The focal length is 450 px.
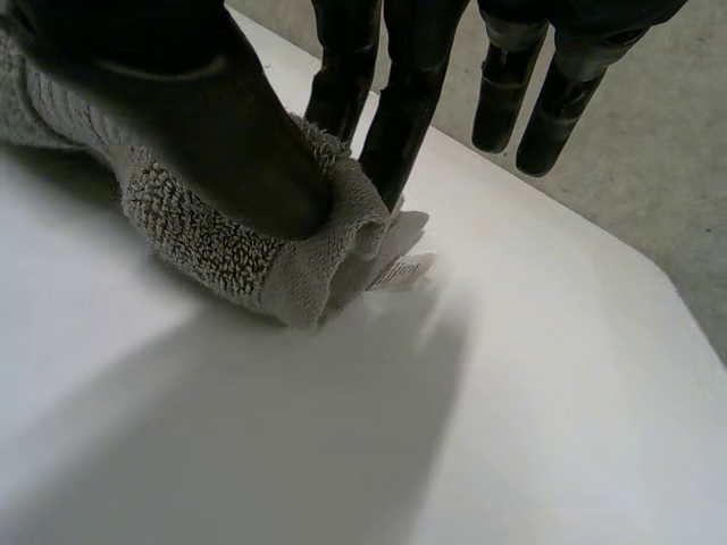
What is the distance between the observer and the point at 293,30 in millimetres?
671

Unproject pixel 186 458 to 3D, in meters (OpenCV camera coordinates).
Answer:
(-0.048, 0.052, 0.123)

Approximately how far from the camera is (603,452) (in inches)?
8.07

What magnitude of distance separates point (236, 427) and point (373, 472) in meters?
0.047

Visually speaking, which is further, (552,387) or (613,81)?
(613,81)

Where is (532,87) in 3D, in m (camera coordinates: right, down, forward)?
(0.227, -0.238, 0.585)

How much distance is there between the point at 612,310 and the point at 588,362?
0.118 metres

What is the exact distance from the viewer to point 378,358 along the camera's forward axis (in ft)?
0.603

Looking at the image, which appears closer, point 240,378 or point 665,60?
point 240,378

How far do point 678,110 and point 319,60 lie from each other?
0.476 metres

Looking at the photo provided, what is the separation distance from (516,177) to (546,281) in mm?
329

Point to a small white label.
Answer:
[399,270]

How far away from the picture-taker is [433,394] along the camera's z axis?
0.182 m

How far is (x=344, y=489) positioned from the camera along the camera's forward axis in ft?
0.449

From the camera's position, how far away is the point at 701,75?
1.698ft

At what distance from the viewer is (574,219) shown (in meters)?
0.574

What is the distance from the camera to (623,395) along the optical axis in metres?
0.250

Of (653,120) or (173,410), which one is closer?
(173,410)
